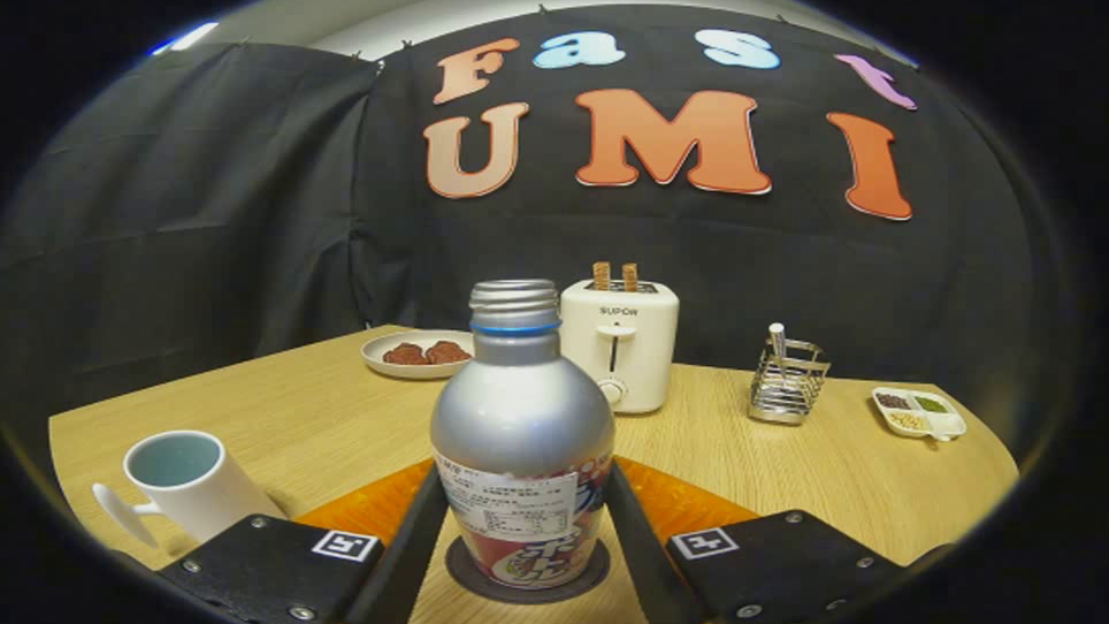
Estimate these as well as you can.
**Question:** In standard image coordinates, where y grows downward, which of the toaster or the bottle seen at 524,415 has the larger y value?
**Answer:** the bottle

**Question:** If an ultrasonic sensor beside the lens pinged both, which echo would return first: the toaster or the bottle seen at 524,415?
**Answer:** the bottle

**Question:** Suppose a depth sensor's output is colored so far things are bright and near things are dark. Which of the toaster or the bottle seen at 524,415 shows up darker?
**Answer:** the bottle

